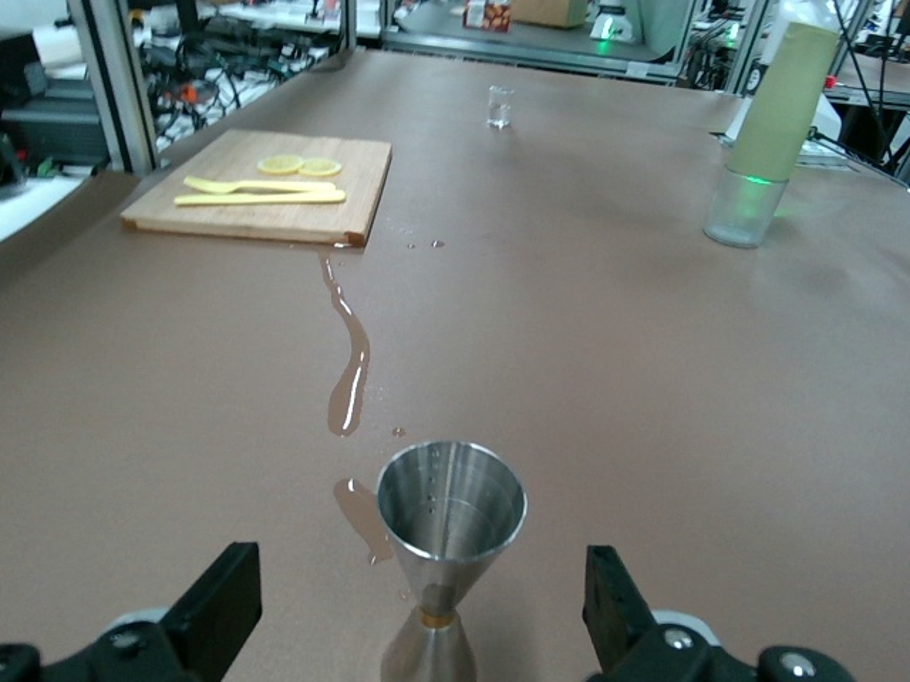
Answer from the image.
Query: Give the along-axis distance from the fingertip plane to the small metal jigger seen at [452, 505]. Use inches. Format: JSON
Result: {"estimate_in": 1.2}
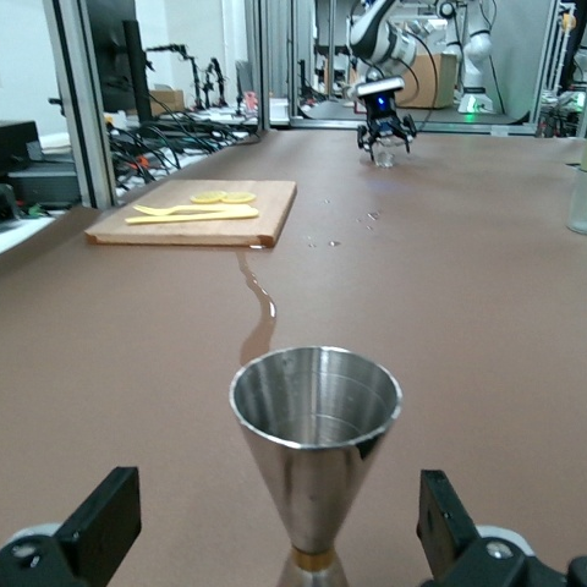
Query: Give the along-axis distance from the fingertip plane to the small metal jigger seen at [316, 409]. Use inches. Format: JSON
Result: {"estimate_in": 0.5}
